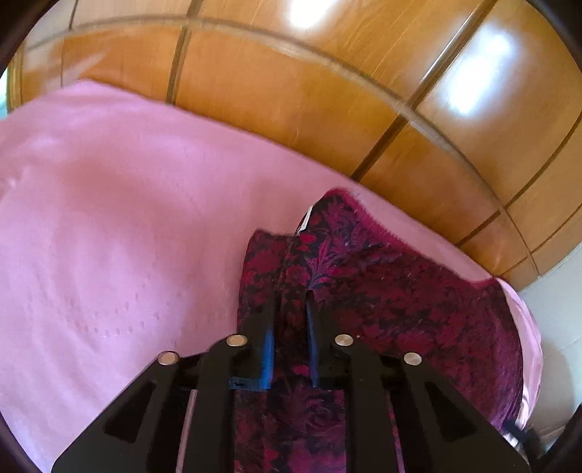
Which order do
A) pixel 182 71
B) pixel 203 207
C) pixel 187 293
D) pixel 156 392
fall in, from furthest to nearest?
pixel 182 71
pixel 203 207
pixel 187 293
pixel 156 392

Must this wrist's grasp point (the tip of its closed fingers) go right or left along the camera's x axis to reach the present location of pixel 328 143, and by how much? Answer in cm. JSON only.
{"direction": "right", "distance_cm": 6.0}

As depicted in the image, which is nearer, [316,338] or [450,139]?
[316,338]

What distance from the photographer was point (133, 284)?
0.460 ft

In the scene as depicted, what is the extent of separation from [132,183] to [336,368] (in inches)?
9.41

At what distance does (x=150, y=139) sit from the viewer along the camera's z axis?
0.733ft

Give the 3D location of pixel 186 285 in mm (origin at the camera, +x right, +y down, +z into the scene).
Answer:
(-85, 35, 161)

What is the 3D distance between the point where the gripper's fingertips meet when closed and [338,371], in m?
0.066

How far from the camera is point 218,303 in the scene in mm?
165

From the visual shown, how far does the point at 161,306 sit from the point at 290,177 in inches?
8.66

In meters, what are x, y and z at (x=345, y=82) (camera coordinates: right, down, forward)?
(0.078, -0.236, 0.266)

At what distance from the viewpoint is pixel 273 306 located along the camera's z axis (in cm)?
10.2

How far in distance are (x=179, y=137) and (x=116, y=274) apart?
19.8 centimetres

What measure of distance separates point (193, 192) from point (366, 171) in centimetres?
29.9

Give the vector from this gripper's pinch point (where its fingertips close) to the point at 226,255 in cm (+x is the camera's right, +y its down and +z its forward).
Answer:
(-5.8, -2.2, 5.9)

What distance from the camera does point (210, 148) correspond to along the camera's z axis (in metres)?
0.259

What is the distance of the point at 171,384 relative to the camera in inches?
2.07

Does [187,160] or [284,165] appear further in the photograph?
[284,165]

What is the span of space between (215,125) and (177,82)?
0.123 metres

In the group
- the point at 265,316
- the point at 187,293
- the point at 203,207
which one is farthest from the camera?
the point at 203,207

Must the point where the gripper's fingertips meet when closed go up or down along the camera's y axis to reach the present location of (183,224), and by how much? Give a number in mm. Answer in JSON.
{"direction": "up", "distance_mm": 50}

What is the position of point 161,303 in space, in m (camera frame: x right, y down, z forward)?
(-0.100, 0.048, 0.144)

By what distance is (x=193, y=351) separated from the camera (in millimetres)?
137

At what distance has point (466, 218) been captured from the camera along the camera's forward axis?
418 millimetres

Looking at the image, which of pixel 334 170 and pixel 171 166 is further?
pixel 334 170

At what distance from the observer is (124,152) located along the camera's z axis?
19.5 cm

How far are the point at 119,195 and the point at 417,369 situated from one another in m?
0.257
